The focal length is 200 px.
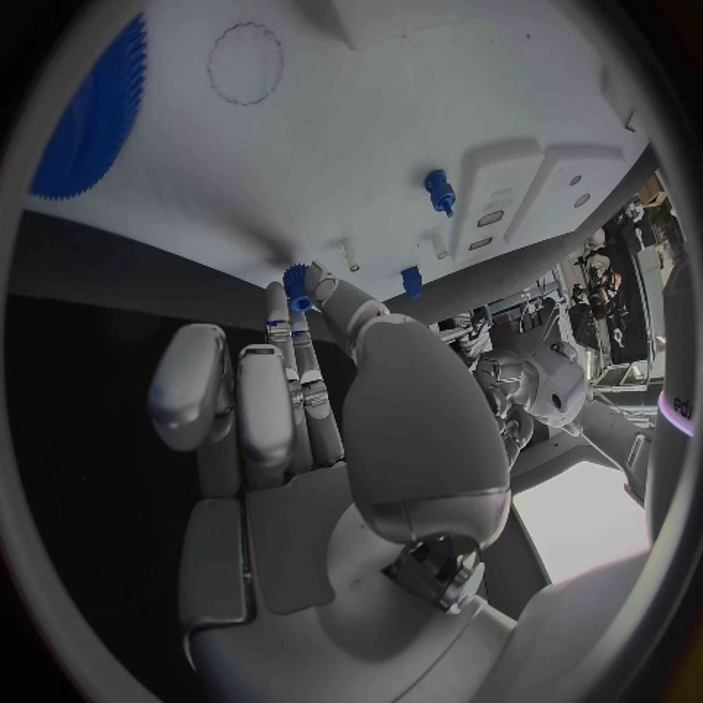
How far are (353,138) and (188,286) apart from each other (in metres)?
0.138

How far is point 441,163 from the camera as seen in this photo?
0.263 ft

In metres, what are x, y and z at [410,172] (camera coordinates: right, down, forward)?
(0.034, -0.076, 0.085)

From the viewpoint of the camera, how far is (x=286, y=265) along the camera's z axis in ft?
0.439

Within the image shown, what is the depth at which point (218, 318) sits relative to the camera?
0.599ft

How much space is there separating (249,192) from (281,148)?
0.023 m

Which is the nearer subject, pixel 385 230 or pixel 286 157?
pixel 286 157

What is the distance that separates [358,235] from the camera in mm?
127

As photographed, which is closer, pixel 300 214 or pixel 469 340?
pixel 300 214

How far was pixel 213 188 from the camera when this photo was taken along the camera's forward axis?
0.206 ft

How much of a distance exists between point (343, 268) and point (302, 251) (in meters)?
0.045

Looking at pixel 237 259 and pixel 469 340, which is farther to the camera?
pixel 469 340

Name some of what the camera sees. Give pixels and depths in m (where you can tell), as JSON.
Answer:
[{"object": "small blue gear", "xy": [299, 277]}, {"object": "board", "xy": [381, 134], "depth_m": 0.064}, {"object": "large blue gear", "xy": [88, 110]}]

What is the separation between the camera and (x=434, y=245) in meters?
0.144

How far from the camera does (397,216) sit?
0.117 metres

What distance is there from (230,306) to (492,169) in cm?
22.1

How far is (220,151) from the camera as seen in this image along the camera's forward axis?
0.051m

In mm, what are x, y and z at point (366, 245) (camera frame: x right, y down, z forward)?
(16, -64, 141)
